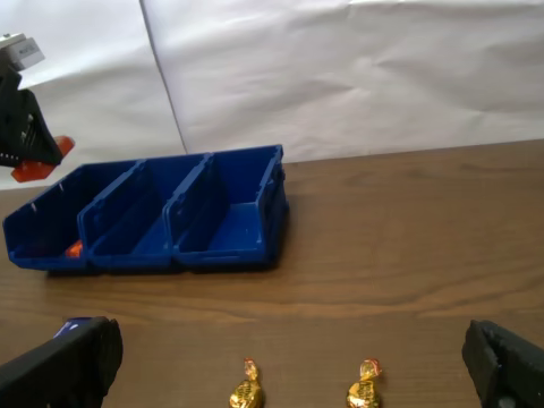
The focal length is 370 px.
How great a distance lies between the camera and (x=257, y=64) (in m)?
0.54

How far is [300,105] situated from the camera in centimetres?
56.5

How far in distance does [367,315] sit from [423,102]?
0.36m

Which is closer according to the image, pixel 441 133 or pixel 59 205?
pixel 59 205

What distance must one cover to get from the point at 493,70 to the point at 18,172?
23.65 inches

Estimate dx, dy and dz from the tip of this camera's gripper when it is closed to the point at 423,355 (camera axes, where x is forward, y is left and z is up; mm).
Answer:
(171, -107, -82)

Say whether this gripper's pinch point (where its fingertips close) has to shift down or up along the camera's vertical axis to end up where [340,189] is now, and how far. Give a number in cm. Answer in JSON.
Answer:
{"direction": "up", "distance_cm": 5.1}

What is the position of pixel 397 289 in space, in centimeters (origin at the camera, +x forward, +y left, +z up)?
(33.4, -11.6, -7.9)

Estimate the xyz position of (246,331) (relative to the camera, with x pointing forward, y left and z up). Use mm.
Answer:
(325, 22, -111)

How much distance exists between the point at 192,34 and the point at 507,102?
0.47 meters

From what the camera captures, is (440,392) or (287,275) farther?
(287,275)

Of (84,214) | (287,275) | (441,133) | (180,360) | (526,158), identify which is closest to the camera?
(180,360)

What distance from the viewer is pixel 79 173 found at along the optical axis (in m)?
0.52

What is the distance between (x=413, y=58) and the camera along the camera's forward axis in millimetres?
512

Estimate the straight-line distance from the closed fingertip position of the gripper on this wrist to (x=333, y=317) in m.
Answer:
0.23

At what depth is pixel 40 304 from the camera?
1.359 ft

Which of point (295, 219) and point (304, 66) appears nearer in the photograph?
point (295, 219)

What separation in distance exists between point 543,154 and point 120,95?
64.3 cm

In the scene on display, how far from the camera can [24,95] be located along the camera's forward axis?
35.7 centimetres

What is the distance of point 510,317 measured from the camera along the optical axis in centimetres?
28.3

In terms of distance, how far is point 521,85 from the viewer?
0.51 meters

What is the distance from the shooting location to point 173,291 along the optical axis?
1.281 ft

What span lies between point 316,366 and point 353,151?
0.39m

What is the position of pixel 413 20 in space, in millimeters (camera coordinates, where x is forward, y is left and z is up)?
(490, -191, 248)

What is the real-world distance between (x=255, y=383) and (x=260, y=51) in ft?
1.44

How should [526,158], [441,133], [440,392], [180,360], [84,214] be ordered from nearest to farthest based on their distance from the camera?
[440,392], [180,360], [84,214], [526,158], [441,133]

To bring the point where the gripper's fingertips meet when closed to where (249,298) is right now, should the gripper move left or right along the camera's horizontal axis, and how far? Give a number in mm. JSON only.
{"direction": "left", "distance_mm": 28}
